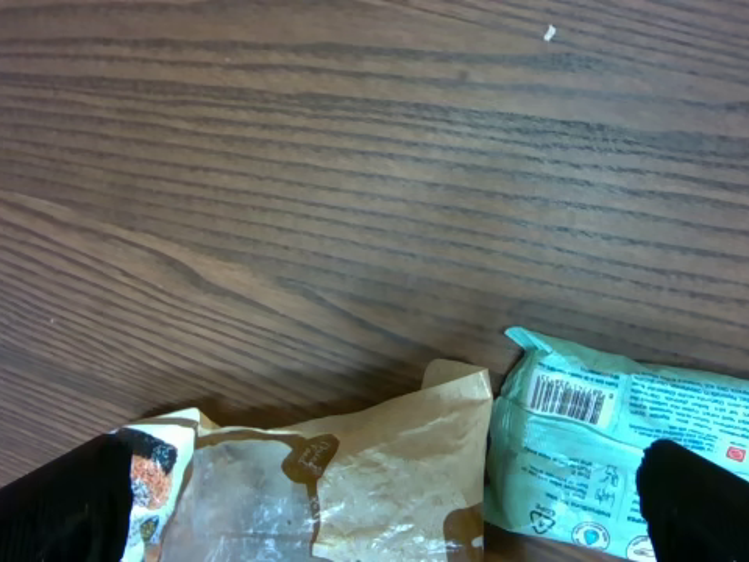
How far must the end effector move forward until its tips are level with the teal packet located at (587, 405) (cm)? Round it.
Measured along the approach axis, the fingertips are short of the teal packet located at (587, 405) by 7 centimeters.
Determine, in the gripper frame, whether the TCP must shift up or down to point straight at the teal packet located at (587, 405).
For pointing at the teal packet located at (587, 405), the required vertical shift in gripper coordinates is down.
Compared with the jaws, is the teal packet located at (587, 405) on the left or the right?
To line up with the teal packet located at (587, 405), the gripper must shift right.
